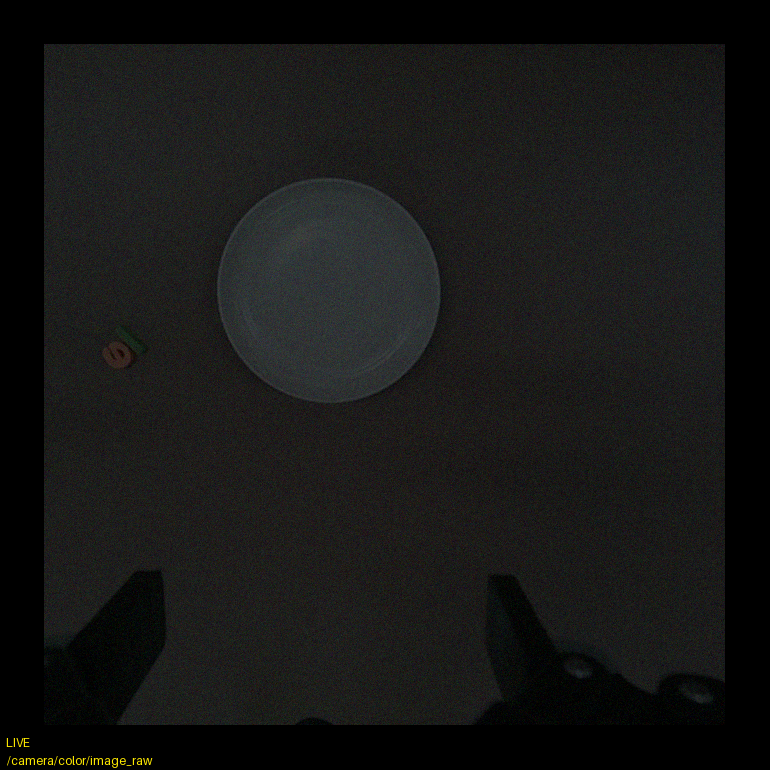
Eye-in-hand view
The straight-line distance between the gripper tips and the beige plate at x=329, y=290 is 38 cm.
